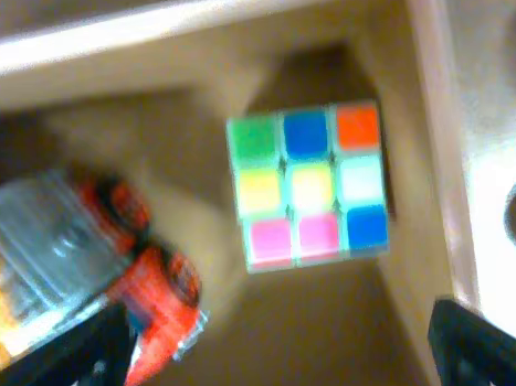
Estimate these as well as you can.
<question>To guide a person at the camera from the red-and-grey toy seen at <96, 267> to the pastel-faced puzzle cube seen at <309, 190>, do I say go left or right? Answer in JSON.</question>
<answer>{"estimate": "right"}</answer>
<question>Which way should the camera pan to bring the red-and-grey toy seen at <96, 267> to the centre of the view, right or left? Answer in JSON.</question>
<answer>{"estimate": "left"}</answer>
